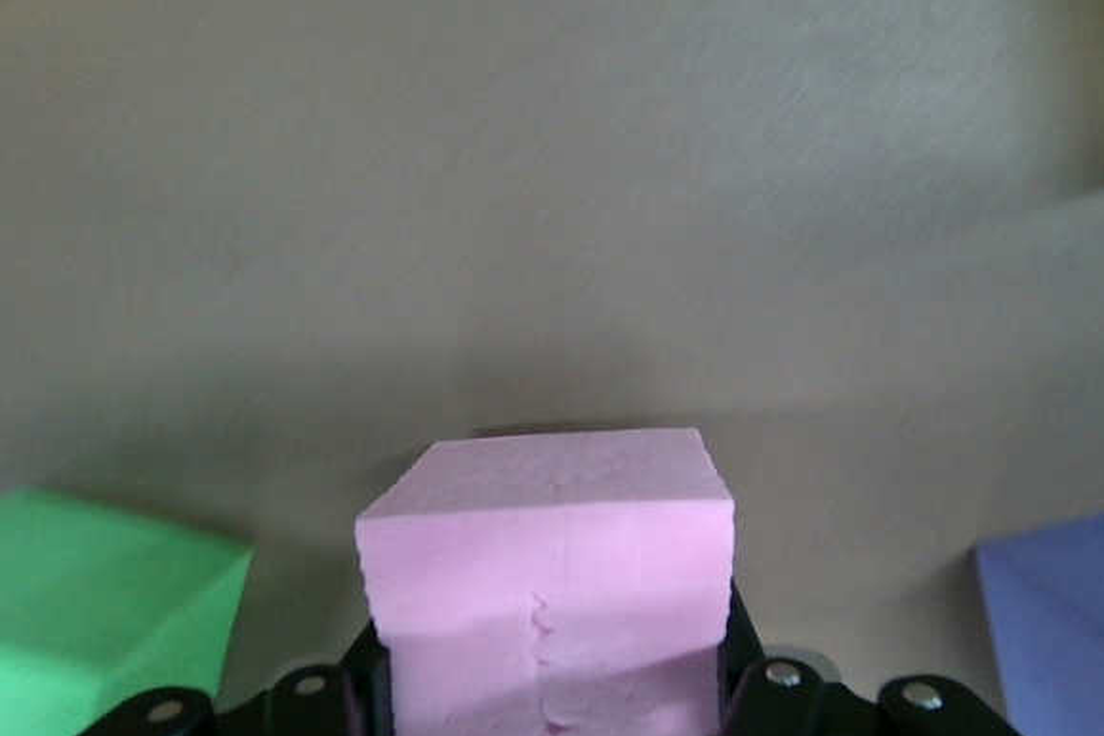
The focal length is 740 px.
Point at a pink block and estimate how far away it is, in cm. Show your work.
Pixel: (548, 574)
Endpoints: (372, 609), (727, 609)
Size in pixels = 727 - 372 = 355 px
Real size ≈ 5.9 cm
Distance = focal length × real size / size in pixels = 740 × 5.9 / 355 = 12.3 cm
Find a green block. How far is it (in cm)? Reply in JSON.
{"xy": [117, 599], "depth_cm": 15.7}
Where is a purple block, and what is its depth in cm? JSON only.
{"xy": [1103, 603], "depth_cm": 16.5}
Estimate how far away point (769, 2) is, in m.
0.183
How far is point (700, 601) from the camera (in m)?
0.121
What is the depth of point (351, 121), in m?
0.184
